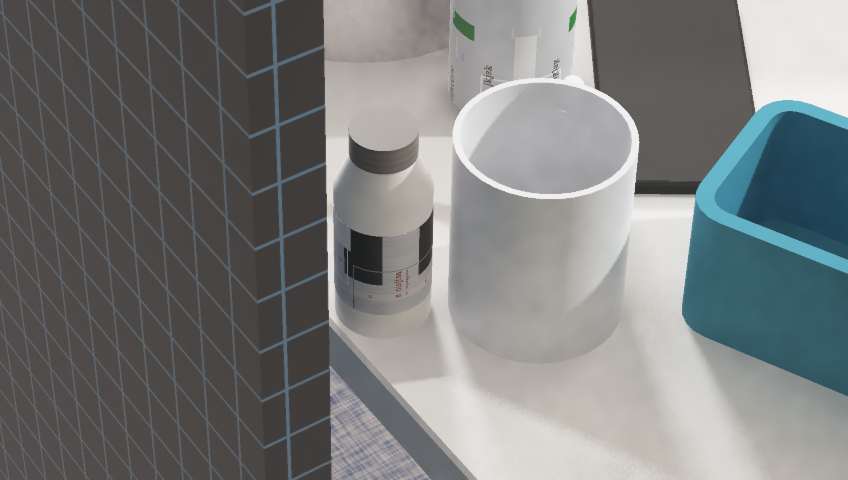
Find the distance between the bottle located at (383,226) and the camera. Report lengths in cm. Use a full sentence. By my estimate, the bottle located at (383,226) is 100.8 cm from the camera.
Find the distance between the point at (164,247) and the camera. Report lengths in cm. Use a full sentence. By my estimate, the point at (164,247) is 60.6 cm from the camera.
Find the distance between the mug located at (535,245) and the camera. Report lengths in cm. Use a full sentence. By my estimate, the mug located at (535,245) is 99.6 cm from the camera.
Find the distance between the point at (609,254) and the camera. Report lengths in cm. Use a full sentence. By my estimate, the point at (609,254) is 101.5 cm from the camera.
Find the distance between the point at (30,224) and the camera. Report lengths in cm. Use a full sentence. By my estimate, the point at (30,224) is 69.8 cm from the camera.
